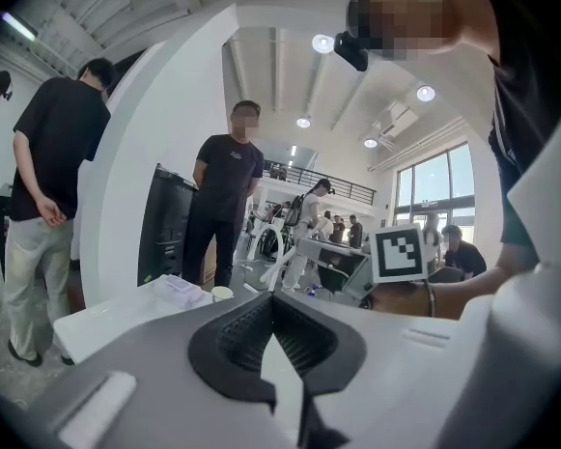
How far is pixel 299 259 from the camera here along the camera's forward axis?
165.6 centimetres

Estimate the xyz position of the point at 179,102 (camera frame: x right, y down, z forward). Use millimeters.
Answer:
(-1178, -1443, 1183)

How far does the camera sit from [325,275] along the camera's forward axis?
20.6 centimetres

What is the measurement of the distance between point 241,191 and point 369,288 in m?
0.98

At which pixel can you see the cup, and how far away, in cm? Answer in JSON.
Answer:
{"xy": [223, 293], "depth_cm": 44.6}

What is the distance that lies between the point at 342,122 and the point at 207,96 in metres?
5.79

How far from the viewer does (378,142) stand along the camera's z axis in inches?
192.17

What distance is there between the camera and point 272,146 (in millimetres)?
6297

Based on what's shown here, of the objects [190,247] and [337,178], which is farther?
[337,178]

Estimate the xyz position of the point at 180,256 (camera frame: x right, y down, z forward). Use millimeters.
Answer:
(-951, 307, 1199)

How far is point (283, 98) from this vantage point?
16.268 feet

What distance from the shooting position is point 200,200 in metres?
0.92

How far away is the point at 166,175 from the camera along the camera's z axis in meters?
0.84

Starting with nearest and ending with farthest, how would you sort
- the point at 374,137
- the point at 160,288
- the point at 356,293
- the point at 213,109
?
the point at 356,293, the point at 160,288, the point at 213,109, the point at 374,137

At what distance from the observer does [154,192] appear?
0.81 meters

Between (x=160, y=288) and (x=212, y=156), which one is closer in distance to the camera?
(x=160, y=288)

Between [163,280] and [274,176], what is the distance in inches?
245.96

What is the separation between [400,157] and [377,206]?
2.33 metres
